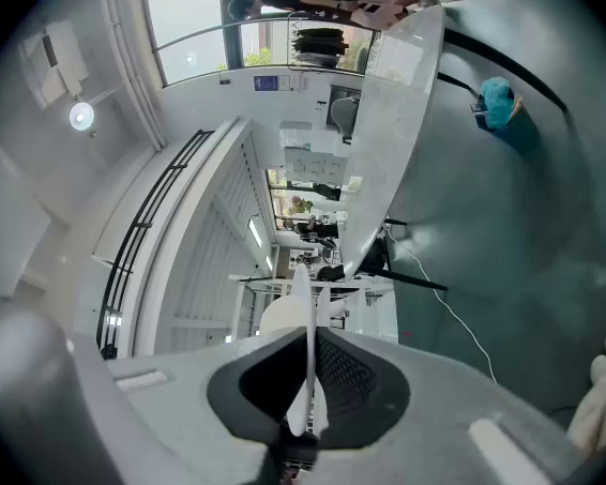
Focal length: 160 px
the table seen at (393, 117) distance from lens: 1.3 ft
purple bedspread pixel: not in this picture
